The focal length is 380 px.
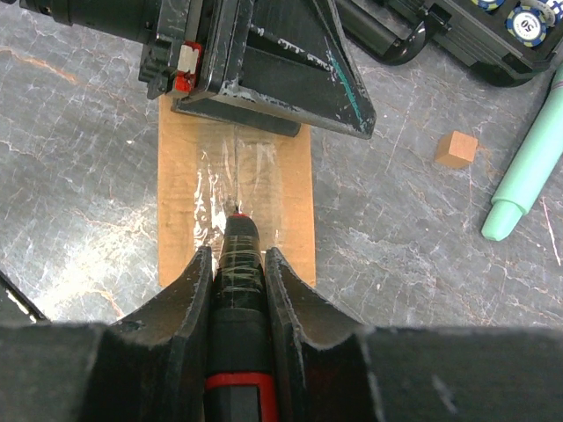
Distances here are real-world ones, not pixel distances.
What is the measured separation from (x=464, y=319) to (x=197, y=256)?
12.90 inches

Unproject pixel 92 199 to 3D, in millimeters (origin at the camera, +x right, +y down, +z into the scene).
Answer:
(-172, -11, 332)

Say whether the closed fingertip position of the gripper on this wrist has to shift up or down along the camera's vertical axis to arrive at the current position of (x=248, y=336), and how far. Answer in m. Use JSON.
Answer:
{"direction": "down", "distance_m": 0.018}

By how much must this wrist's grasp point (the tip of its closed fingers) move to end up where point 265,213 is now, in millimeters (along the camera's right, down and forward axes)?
(5, -16, 88)

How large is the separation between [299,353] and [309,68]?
0.125 metres

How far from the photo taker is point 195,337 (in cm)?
8.0

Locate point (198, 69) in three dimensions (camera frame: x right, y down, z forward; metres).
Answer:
(-0.032, -0.054, 0.143)

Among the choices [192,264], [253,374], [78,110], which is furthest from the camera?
[78,110]

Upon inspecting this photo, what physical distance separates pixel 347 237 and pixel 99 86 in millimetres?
277

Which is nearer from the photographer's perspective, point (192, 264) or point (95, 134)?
point (192, 264)

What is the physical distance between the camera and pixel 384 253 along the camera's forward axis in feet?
1.215

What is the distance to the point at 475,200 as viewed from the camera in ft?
1.296

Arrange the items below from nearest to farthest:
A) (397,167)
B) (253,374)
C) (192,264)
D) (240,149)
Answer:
(253,374) < (192,264) < (240,149) < (397,167)

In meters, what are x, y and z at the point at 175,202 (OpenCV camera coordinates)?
(-0.065, -0.005, 0.229)

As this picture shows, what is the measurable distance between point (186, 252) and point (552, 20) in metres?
0.393

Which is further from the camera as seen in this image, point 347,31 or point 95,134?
point 347,31

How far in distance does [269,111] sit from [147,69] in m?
0.068

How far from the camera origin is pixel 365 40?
38.6 centimetres

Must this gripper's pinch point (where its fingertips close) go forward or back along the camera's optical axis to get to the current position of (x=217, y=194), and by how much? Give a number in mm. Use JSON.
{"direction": "forward", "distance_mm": 84}

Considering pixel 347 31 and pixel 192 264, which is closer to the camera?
pixel 192 264

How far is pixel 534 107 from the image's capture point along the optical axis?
1.389 ft

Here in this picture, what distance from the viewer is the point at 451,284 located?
377 millimetres

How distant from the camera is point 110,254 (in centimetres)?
32.7

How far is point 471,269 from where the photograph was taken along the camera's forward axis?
383 millimetres

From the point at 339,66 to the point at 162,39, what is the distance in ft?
0.241

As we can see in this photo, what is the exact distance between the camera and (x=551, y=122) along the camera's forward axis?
0.388 meters

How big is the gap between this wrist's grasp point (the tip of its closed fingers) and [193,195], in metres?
0.095
